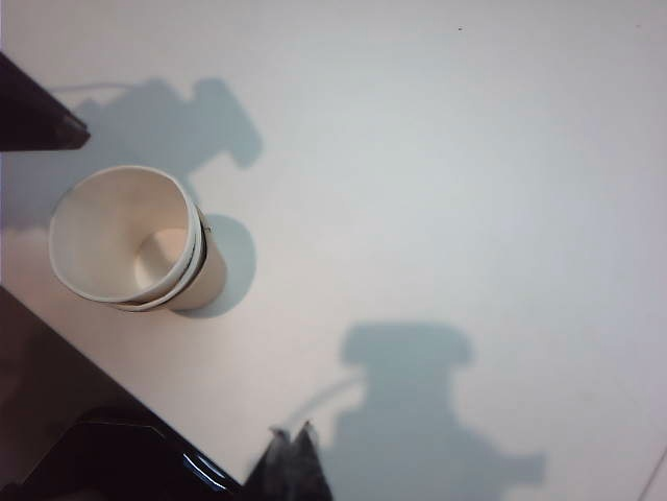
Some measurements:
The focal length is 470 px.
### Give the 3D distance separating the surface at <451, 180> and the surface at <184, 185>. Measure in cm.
roughly 21.4 centimeters

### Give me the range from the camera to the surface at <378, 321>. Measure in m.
roughly 0.356 meters

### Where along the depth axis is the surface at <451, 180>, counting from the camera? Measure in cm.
roughly 38.3 centimeters

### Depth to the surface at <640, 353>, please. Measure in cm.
roughly 35.4 centimeters

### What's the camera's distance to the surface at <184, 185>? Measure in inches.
roughly 14.9 inches

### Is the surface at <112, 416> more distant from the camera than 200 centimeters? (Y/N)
N

